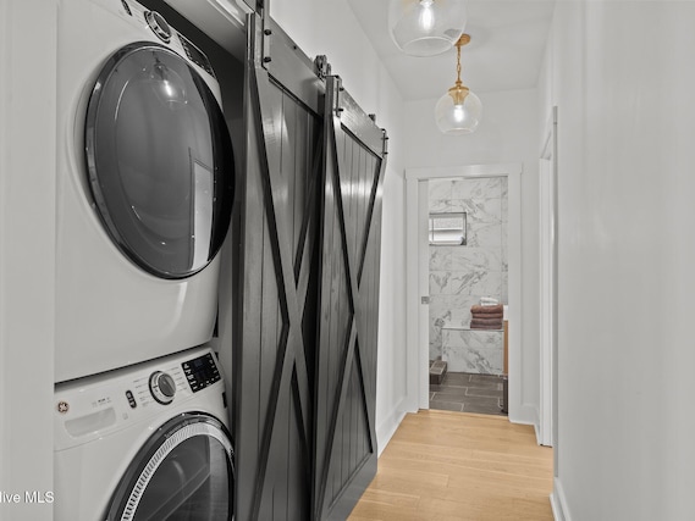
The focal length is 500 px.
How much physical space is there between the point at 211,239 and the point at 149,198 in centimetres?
29

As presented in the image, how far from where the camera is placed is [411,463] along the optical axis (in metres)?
3.31

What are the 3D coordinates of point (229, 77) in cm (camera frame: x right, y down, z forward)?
(-43, -67, 181)

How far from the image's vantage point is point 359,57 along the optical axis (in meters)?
3.17

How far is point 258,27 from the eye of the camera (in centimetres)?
154

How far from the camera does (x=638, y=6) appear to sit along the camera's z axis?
3.93ft

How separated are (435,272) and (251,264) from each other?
5261mm

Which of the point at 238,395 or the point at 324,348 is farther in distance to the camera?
the point at 324,348

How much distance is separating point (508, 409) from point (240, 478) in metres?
3.38

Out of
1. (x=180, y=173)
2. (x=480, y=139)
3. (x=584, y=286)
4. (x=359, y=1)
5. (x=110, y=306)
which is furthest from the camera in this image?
(x=480, y=139)

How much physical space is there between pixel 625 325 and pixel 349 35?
7.70 ft

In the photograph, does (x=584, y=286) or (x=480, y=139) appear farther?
(x=480, y=139)

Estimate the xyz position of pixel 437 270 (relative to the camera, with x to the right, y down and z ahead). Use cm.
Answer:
(118, 13, 656)

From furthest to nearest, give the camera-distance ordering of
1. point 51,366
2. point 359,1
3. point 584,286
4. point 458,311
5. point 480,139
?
point 458,311 > point 480,139 > point 359,1 > point 584,286 > point 51,366

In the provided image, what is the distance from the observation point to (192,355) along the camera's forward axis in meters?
1.36

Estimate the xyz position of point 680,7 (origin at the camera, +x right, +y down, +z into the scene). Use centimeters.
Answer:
(60, -46, 92)

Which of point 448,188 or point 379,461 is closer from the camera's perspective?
point 379,461

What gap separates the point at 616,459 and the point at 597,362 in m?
0.33

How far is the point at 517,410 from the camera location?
4.23 m

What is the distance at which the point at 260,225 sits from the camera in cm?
158

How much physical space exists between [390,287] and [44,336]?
333 centimetres

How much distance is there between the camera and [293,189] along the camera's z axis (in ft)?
6.17

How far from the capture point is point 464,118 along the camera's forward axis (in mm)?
3098
